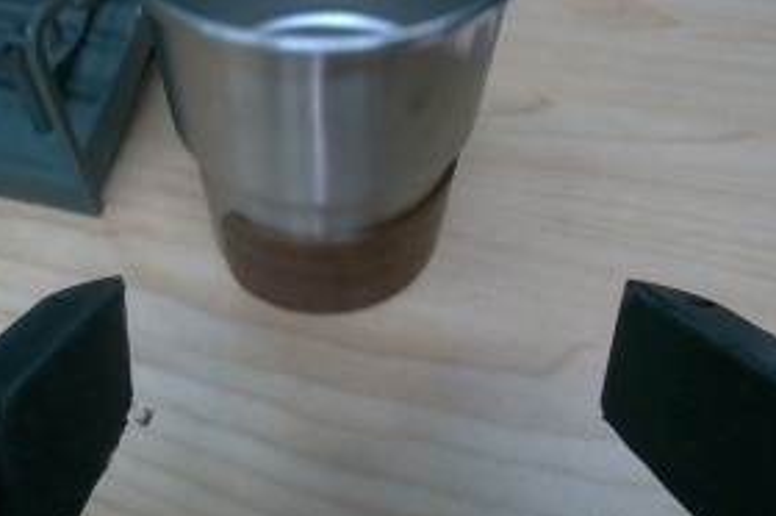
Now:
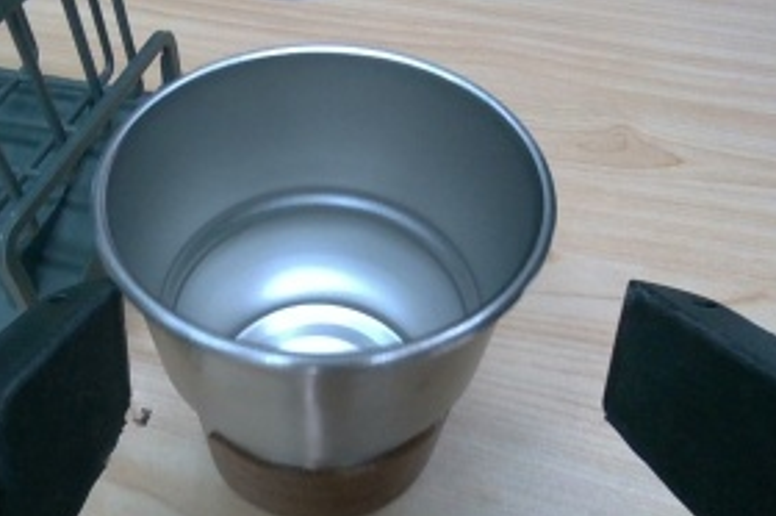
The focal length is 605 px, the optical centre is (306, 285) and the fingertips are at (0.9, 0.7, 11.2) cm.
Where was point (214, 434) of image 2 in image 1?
[228, 215]
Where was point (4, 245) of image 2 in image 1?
[33, 40]
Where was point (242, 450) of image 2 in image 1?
[254, 223]
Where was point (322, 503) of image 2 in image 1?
[328, 283]
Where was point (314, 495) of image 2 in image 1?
[321, 269]
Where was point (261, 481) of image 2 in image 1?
[270, 256]
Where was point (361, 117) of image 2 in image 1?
out of view
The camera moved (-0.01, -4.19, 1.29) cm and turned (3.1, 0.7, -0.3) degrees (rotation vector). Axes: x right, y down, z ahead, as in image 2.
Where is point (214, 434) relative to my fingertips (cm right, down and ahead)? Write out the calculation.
Same point in image 1: (228, 215)
Lens distortion: small
Without the rotation = (228, 215) rotated by (-3.1, -0.7, 0.3) degrees = (221, 247)
Shift in y = 247 - 434 = -187 px
Pixels from centre = 247 - 285 = -38 px
Depth = (focal length * move down - pixels from centre * move ahead) / shift = (605 * (-4.19) - (-38) * 1.29) / (-187) = (-2534.95 - (-49.02)) / (-187) = -2485.93 / (-187) = 13.3 cm
Right of the camera = (x - centre x) * depth / focal length = (214 - 306) * 13.3 / 605 = -2.0 cm
Down from the camera = (y - centre y) * depth / focal length = (434 - 285) * 13.3 / 605 = 3.3 cm
Offset = (right, down, depth) - fingertips = (-2.0, 3.3, 13.3) - (0.9, 0.7, 11.2) = (-2.9, 2.6, 2.1) cm
Would the fingertips close on that exact spot? no
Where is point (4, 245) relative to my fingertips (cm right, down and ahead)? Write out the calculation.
Same point in image 1: (33, 40)
Lens distortion: small
Without the rotation = (33, 40) rotated by (-3.1, -0.7, 0.3) degrees = (31, 75)
Shift in y = 75 - 245 = -170 px
Pixels from centre = 75 - 285 = -210 px
Depth = (focal length * move down - pixels from centre * move ahead) / shift = (605 * (-4.19) - (-210) * 1.29) / (-170) = (-2534.95 - (-270.9)) / (-170) = -2264.05 / (-170) = 13.3 cm
Right of the camera = (x - centre x) * depth / focal length = (4 - 306) * 13.3 / 605 = -6.6 cm
Down from the camera = (y - centre y) * depth / focal length = (245 - 285) * 13.3 / 605 = -0.9 cm
Offset = (right, down, depth) - fingertips = (-6.6, -0.9, 13.3) - (0.9, 0.7, 11.2) = (-7.5, -1.6, 2.1) cm
Would the fingertips close on that exact spot? no
